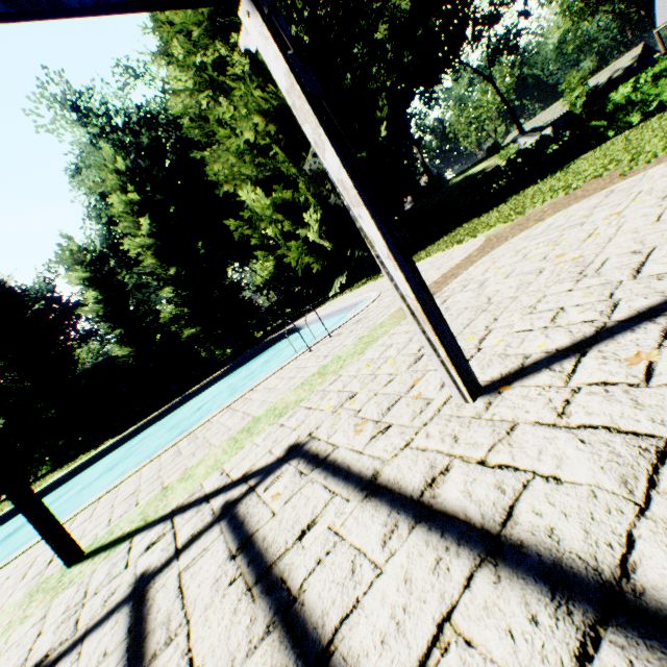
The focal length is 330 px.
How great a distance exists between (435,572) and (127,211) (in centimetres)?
2782

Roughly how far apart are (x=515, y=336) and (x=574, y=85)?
41.7 metres

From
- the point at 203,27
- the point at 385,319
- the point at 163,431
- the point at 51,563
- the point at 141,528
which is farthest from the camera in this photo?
the point at 203,27

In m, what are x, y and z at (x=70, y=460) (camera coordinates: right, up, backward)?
(-14.26, -6.86, -18.08)

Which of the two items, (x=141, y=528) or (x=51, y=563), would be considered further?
(x=51, y=563)

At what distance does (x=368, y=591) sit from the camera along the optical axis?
155 cm

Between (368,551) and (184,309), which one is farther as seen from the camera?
(184,309)

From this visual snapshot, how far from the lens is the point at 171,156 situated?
118 ft

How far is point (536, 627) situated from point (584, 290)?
2.97m

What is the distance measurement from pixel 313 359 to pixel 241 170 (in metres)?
17.9

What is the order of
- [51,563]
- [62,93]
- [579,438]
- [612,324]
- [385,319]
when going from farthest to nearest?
[62,93], [385,319], [51,563], [612,324], [579,438]

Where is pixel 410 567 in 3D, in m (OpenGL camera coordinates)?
(0.35, -1.08, -1.54)

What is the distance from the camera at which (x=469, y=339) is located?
11.6ft

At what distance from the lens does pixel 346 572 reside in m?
1.71

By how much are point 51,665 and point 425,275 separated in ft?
29.5

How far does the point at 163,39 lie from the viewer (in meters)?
20.6

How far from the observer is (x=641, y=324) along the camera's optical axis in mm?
2217

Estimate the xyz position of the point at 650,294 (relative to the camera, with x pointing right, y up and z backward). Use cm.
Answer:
(235, 29, -247)

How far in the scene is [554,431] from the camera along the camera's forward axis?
180 cm

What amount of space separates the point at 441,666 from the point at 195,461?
15.3 ft

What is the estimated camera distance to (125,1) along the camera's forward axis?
1709mm

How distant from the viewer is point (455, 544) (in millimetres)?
1523

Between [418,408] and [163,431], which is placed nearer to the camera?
[418,408]
